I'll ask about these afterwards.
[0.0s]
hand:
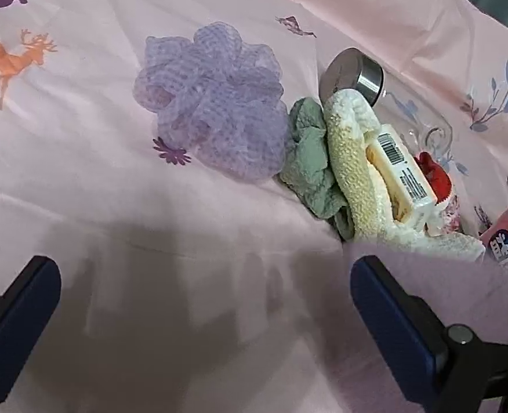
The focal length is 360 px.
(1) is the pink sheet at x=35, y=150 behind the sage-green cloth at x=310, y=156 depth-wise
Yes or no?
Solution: No.
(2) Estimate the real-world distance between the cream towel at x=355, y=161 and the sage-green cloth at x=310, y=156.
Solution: 27 millimetres.
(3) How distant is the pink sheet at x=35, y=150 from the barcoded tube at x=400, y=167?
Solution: 224 millimetres.
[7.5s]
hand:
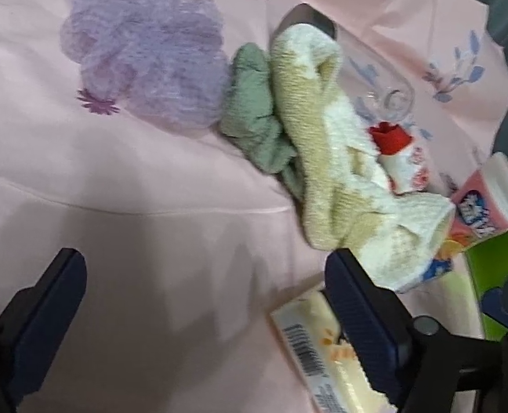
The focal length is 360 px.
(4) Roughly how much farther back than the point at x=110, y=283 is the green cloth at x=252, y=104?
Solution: 49 millimetres.
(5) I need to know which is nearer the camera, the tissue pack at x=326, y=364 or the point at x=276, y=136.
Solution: The tissue pack at x=326, y=364.
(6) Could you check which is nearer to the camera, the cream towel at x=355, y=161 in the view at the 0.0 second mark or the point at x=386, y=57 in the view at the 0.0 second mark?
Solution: The cream towel at x=355, y=161 in the view at the 0.0 second mark.
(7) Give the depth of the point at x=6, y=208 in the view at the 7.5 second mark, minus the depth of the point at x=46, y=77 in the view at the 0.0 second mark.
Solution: -57 millimetres.
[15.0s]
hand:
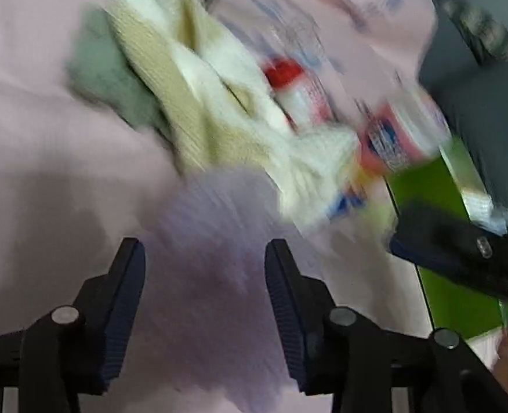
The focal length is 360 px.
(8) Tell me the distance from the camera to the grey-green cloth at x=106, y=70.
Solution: 162 millimetres.
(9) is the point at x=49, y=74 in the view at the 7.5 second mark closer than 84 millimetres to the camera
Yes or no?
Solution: No.
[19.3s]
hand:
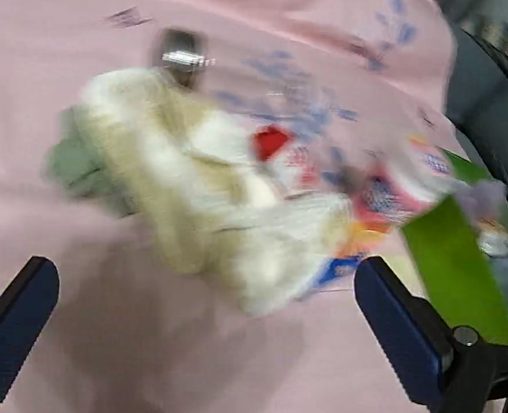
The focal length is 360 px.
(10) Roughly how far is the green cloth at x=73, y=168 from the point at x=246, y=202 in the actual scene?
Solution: 121 millimetres.
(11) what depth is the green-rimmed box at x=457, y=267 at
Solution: 290 millimetres.
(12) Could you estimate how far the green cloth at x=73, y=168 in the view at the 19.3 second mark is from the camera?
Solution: 185 millimetres.
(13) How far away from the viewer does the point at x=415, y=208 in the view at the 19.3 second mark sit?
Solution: 257 millimetres.
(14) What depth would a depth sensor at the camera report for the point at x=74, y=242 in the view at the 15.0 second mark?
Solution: 147 millimetres.
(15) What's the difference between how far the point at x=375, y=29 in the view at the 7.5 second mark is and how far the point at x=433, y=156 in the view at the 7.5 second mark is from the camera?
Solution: 129 millimetres.
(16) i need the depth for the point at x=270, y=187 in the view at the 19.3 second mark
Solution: 264 millimetres.
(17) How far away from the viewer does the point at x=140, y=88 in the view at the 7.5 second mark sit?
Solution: 164 millimetres.
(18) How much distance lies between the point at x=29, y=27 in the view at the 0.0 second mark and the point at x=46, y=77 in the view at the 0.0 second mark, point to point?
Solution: 52 millimetres.
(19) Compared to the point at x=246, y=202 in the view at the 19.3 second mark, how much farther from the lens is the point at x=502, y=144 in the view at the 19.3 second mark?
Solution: 495 millimetres.
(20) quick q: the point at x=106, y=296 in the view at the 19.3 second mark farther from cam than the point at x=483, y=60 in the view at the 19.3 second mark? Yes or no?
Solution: No.
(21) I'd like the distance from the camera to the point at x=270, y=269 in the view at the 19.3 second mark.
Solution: 223 millimetres.
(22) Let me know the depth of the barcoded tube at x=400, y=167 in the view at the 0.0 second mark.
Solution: 228 millimetres.
